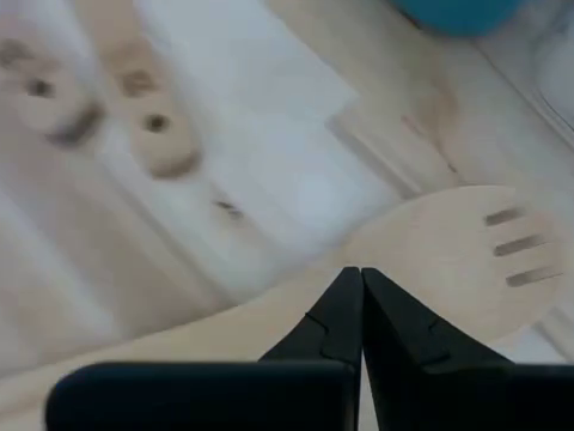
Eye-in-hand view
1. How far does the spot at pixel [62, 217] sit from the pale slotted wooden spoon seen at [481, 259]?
16.4 centimeters.
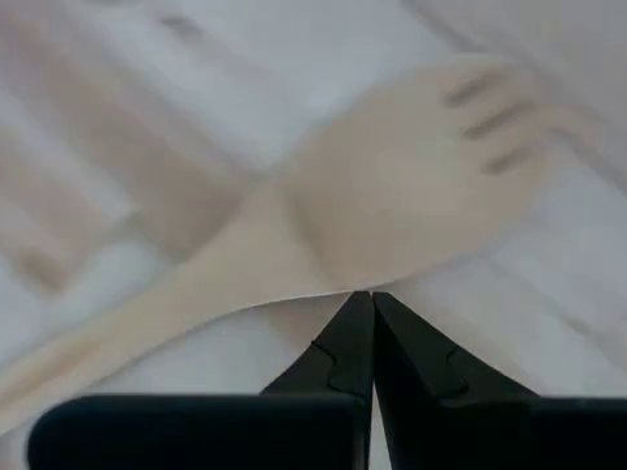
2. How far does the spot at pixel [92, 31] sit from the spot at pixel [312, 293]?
12.1 centimeters.
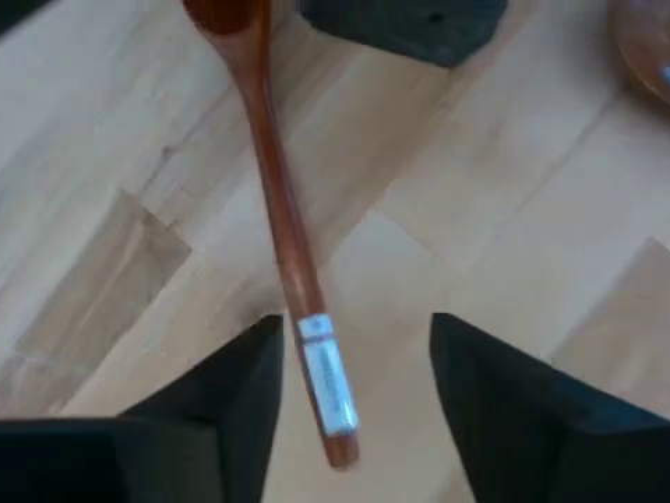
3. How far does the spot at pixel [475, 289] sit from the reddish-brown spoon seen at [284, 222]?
7.7 centimeters.
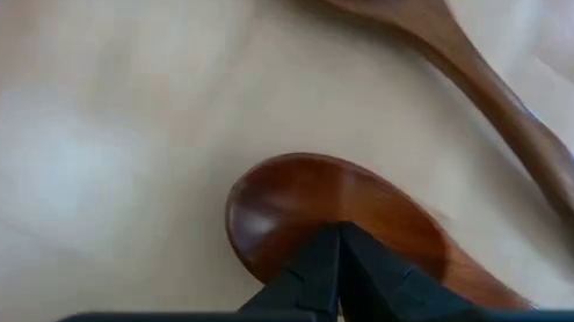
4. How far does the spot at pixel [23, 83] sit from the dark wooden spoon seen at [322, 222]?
7.7 centimeters.
